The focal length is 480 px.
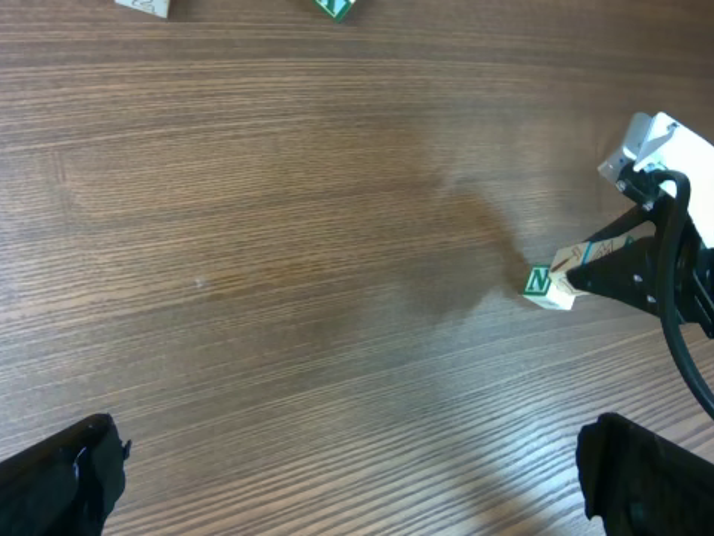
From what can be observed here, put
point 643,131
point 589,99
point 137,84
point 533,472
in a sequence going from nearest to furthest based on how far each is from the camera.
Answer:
1. point 643,131
2. point 137,84
3. point 533,472
4. point 589,99

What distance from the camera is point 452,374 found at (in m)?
0.389

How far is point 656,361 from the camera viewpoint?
48.8cm

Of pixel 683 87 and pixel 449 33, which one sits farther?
pixel 683 87

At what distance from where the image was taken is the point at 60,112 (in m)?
0.283

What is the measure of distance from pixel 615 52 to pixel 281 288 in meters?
0.404

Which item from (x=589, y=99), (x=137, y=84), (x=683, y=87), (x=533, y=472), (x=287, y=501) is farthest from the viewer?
(x=683, y=87)

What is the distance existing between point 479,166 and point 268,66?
0.186m

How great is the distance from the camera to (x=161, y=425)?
302 millimetres

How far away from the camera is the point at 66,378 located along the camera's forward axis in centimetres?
28.2

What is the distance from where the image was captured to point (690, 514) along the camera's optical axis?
67 millimetres

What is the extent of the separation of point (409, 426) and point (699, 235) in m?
0.232

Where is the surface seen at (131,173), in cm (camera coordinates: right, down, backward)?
(-13.9, -5.8, -29.8)

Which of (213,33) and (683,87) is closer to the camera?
(213,33)

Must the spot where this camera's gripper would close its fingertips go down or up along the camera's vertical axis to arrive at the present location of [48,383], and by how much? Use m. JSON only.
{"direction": "down", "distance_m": 0.033}

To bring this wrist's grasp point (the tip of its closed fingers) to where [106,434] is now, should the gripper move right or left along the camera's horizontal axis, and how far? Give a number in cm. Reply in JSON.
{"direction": "left", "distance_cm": 4.6}

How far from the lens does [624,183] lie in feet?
0.916

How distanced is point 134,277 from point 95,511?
23.3cm

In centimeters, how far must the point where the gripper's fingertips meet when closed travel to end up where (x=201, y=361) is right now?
24.1

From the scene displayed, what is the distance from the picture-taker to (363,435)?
1.172 feet

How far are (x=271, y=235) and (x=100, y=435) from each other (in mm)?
250

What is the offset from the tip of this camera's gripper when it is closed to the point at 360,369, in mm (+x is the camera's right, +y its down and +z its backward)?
(3, 41, -262)

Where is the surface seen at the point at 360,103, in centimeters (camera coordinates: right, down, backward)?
(0.3, -12.3, -36.0)

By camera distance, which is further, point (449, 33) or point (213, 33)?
point (449, 33)

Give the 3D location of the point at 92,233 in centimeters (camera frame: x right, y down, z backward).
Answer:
(-15.9, -2.1, -28.9)

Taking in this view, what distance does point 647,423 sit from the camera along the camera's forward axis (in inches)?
18.96

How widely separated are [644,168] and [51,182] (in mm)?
343
